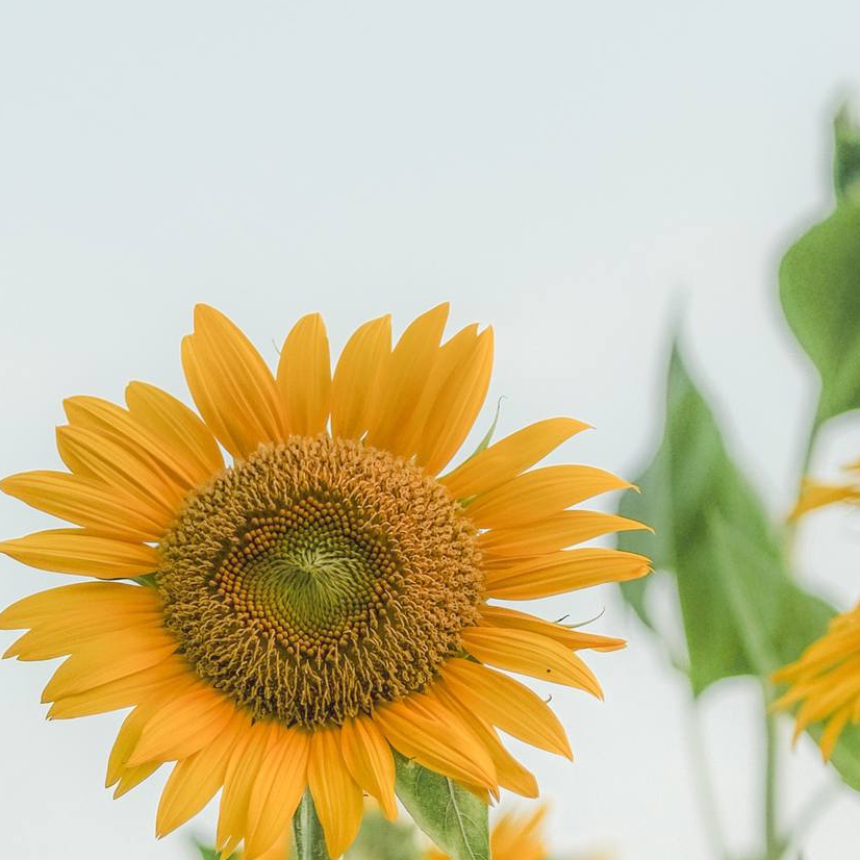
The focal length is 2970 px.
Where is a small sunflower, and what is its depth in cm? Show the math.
Location: (308, 578)
Edge pixels: (4, 610), (639, 557)
Apparent span = √((639 − 4)² + (610 − 557)²) = 637 px
Physical span ≈ 15.3 cm
Distance from the camera = focal length × physical span ÷ apparent span = 2970 × 15.3 ÷ 637 = 71.3 cm
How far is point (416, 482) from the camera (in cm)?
72.4
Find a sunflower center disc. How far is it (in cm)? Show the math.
Location: (319, 581)
Edge pixels: (159, 593), (479, 567)
Apparent span = √((479 − 159)² + (593 − 567)²) = 321 px
Physical span ≈ 7.7 cm
Distance from the camera = focal length × physical span ÷ apparent span = 2970 × 7.7 ÷ 321 = 71.2 cm
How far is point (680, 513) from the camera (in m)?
1.194
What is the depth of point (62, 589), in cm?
71.4
